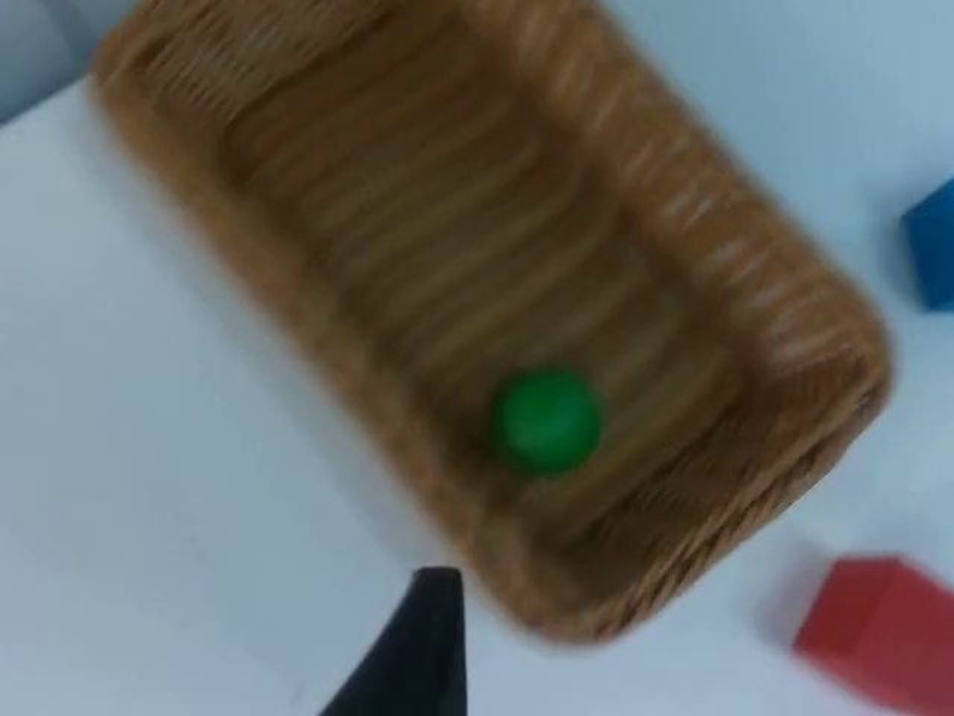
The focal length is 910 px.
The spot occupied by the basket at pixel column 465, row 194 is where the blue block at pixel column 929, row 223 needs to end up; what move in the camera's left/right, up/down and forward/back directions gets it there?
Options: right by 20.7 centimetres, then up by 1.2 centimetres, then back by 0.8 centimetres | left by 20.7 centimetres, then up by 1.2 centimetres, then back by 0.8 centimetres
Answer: left by 20.7 centimetres, then up by 1.2 centimetres, then back by 0.8 centimetres
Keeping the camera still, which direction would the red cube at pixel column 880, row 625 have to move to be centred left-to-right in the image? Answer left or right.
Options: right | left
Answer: left
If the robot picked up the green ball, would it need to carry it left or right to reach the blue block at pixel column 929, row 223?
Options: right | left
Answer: right
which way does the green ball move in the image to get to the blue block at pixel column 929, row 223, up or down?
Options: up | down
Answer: up
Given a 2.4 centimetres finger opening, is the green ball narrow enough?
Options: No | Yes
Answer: No
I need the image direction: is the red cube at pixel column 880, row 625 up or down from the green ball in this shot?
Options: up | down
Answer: down
